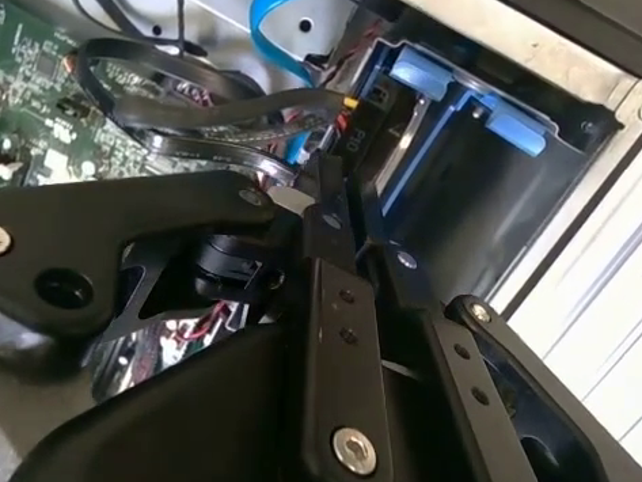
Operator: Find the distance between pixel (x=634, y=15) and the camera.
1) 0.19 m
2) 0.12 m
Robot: 2) 0.12 m
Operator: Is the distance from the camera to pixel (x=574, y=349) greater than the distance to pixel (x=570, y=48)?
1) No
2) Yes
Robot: 2) Yes
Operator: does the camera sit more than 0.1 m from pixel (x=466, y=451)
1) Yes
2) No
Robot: 2) No
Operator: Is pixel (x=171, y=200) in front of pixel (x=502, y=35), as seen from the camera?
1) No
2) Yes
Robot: 2) Yes
